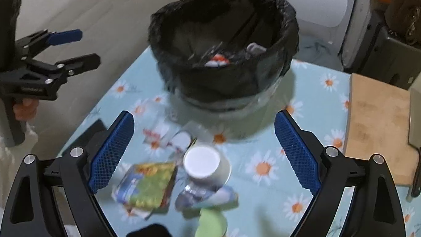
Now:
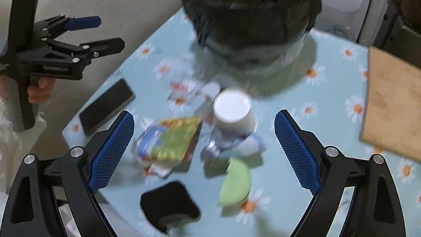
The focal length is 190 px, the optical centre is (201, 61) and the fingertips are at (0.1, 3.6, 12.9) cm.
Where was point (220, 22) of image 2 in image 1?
[185, 79]
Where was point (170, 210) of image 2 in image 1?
out of view
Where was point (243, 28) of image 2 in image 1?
[208, 85]
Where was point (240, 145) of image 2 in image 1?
[211, 197]
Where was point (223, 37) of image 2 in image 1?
[190, 92]
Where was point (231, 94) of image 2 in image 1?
[200, 149]
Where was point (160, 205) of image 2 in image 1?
out of view
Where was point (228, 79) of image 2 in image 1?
[199, 127]
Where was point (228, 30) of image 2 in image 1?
[193, 86]
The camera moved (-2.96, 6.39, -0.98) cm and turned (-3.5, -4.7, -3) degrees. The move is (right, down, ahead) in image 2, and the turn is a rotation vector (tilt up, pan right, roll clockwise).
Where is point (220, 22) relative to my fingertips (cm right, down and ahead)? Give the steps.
Same point in image 1: (185, 79)
Lens distortion: small
With the camera's turn undone = (185, 79) rotated by (3.5, 4.7, 3) degrees = (200, 67)
Shift in y = 67 − 22 = 45 px
Pixels from centre = 67 − 61 = 6 px
Depth = (focal length × move down − pixels from centre × move ahead) / shift = (190 × 6.39 − 6 × (-0.98)) / 45 = (1214.1 − (-5.88)) / 45 = 1219.98 / 45 = 27.1 cm
Right of the camera = (x − centre x) × depth / focal length = (220 − 201) × 27.1 / 190 = 2.7 cm
Down from the camera = (y − centre y) × depth / focal length = (22 − 61) × 27.1 / 190 = -5.6 cm
Offset = (right, down, depth) − fingertips = (2.7, -5.6, 27.1) − (0.1, 3.6, 12.9) = (2.6, -9.2, 14.2) cm
Between the fingers? no
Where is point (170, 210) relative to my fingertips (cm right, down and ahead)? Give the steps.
Same point in image 1: out of view, so can't triangulate
Estimated depth ≈ 20.6 cm
Right of the camera ≈ -4.5 cm
Down from the camera ≈ 21.2 cm
Offset = (right, down, depth) − fingertips = (-4.5, 21.2, 20.6) − (0.1, 3.6, 12.9) = (-4.6, 17.6, 7.7) cm
Between the fingers? no
